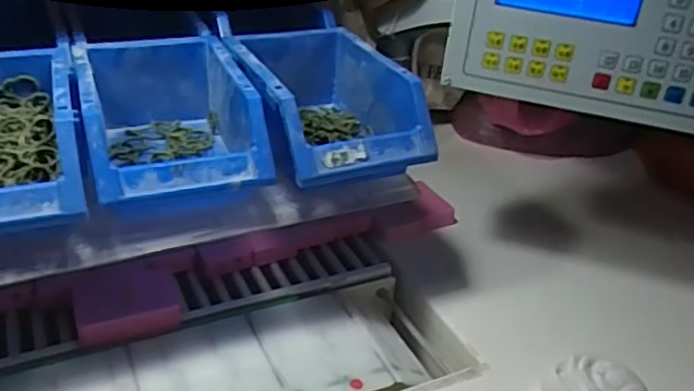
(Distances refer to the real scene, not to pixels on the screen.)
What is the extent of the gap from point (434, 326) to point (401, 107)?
192mm

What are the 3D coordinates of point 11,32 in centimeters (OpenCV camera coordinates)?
(-33.0, -16.0, 64.1)

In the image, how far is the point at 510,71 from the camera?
0.531 metres

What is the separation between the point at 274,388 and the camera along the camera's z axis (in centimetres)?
47.2

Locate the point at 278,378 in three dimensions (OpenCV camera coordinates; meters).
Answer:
(-0.050, 0.135, 0.482)

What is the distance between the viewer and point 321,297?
566 mm

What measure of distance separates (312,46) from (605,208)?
1.247ft

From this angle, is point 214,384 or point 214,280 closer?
point 214,384

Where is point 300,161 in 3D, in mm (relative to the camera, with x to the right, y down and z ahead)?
(-34, -25, 478)

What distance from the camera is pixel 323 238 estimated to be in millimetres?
641

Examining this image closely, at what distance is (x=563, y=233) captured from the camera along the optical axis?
0.700m

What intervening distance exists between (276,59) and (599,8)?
0.914 feet

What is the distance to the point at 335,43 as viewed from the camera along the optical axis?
2.056 feet

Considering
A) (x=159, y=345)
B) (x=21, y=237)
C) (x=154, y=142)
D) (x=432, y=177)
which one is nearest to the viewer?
(x=21, y=237)

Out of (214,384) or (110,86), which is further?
(110,86)

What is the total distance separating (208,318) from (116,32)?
32.2 cm

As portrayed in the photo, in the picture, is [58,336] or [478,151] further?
[478,151]

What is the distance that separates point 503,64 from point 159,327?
1.139ft

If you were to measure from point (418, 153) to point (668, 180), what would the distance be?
439 millimetres

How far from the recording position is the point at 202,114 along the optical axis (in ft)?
1.973

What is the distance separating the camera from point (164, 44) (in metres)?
0.566

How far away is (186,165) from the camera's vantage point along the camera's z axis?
1.500 ft

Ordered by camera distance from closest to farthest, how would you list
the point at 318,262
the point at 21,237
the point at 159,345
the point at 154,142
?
the point at 21,237 → the point at 159,345 → the point at 154,142 → the point at 318,262
